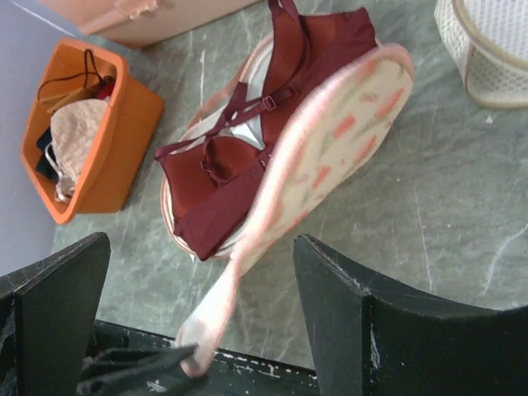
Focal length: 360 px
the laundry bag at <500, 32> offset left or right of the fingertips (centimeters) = right: 21
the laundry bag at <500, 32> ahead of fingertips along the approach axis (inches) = 7
